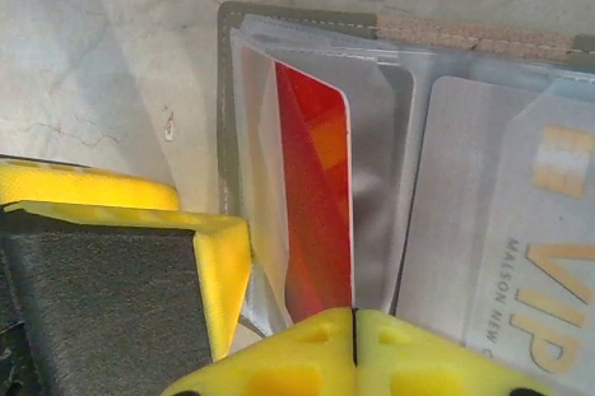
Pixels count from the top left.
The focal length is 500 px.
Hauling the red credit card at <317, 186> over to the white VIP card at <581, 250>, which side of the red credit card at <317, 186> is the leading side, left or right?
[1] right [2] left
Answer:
1
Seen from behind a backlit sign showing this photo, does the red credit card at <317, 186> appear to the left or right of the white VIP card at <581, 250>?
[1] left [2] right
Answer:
2
